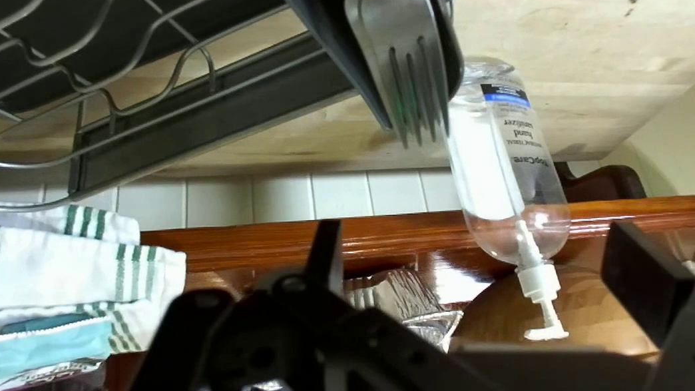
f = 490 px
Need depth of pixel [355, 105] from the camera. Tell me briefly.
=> The depth is 51.8 centimeters.
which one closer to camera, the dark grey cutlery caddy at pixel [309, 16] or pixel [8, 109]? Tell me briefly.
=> The dark grey cutlery caddy at pixel [309, 16] is closest.
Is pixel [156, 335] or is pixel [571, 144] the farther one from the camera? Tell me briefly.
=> Pixel [571, 144] is the more distant one.
